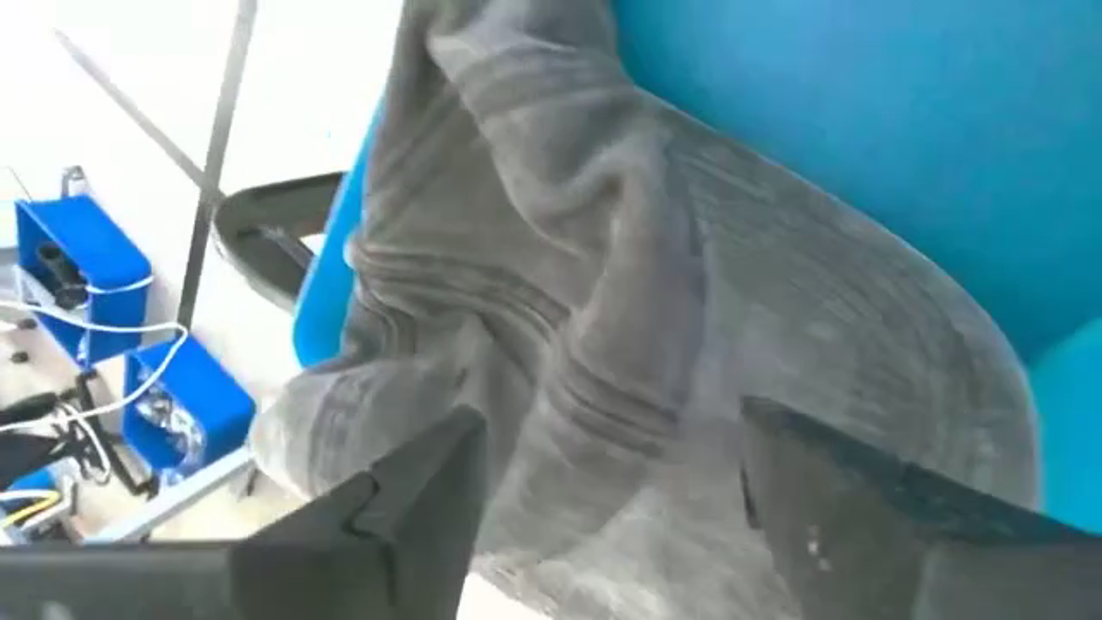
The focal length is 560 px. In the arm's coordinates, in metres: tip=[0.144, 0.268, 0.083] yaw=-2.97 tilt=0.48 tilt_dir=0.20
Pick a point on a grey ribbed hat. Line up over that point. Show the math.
Grey ribbed hat: pixel (689, 328)
Going straight down, the gripper lands at: (638, 376)
Error right in the picture: about 0.008 m
Error up in the picture: about 0.010 m
Picture right, in the arm's axes = (cos(yaw), sin(yaw)) = (cos(-2.97), sin(-2.97)) = (-0.985, -0.171)
Picture up, in the arm's axes = (-sin(yaw), cos(yaw)) = (0.171, -0.985)
Move = error right * picture right + error up * picture up = 0.008 * (-0.985, -0.171) + 0.010 * (0.171, -0.985) = (-0.006, -0.011) m
New position = tip + move = (0.144, 0.268) + (-0.006, -0.011) = (0.138, 0.257) m
Length of the move = sqrt((-0.006)^2 + (-0.011)^2) = 0.013 m
Lined up before the move (within 0.02 m)? 0.013 < 0.02, so yes
